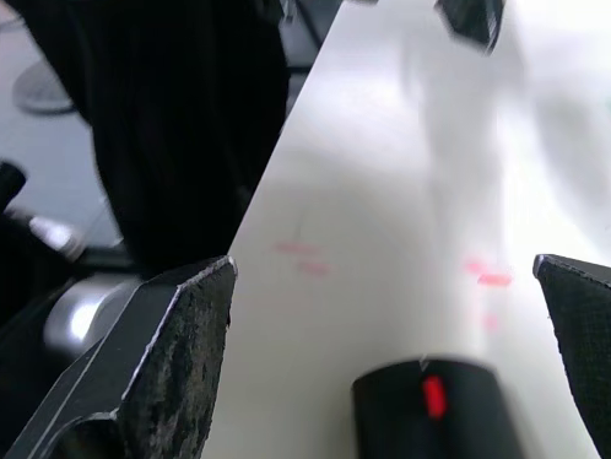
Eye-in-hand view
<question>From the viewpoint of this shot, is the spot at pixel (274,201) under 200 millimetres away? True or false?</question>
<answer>false</answer>
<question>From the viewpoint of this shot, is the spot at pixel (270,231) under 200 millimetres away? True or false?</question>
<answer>false</answer>
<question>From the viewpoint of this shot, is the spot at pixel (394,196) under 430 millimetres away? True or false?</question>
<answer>true</answer>
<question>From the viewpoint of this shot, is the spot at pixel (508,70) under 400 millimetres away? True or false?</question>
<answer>true</answer>
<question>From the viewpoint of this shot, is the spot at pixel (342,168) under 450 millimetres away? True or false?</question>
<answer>true</answer>
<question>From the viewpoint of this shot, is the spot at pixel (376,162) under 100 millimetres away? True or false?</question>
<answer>false</answer>
